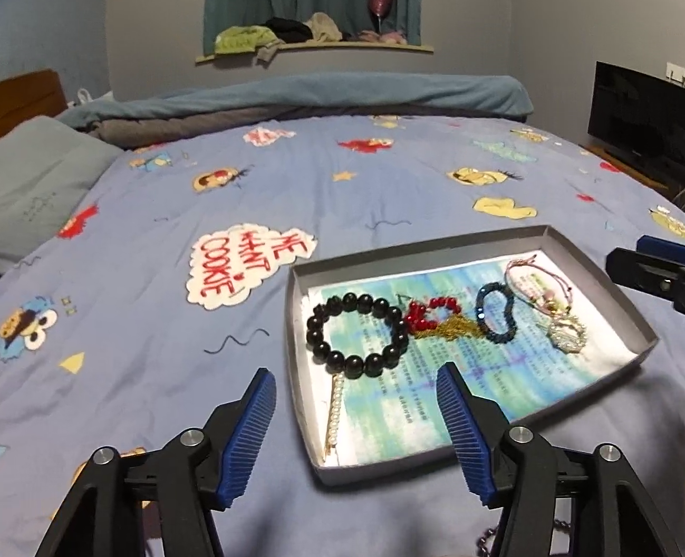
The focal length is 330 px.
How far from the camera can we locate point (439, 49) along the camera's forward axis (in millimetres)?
1856

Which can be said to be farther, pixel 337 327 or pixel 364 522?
pixel 337 327

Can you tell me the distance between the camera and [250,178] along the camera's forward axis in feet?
1.86

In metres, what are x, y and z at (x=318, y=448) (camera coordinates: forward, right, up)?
(0.178, -0.016, -0.102)

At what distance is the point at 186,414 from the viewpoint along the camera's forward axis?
0.677 ft

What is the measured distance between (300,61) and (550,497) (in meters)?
2.34

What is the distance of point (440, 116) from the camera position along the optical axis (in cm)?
102.2

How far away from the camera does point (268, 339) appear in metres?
0.26

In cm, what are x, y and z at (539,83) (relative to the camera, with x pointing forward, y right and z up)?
(164.2, 133.7, 137.4)

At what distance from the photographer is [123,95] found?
1.61 metres

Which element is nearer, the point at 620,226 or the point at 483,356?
the point at 483,356

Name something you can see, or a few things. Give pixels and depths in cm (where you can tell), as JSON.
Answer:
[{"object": "black bead bracelet", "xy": [355, 331]}, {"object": "pearl strand", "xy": [335, 418]}, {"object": "black screen", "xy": [647, 117]}, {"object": "grey tray", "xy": [299, 365], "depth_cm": 22.9}, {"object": "dark blue bracelet", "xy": [497, 313]}, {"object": "pearl ring brooch", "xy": [568, 334]}]

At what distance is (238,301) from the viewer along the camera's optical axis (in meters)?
0.30

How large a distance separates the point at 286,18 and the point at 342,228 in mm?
2570

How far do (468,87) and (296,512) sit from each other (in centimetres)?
132.1

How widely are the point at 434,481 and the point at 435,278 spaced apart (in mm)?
197

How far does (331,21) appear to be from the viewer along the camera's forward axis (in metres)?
1.90

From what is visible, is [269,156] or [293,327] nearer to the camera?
[293,327]
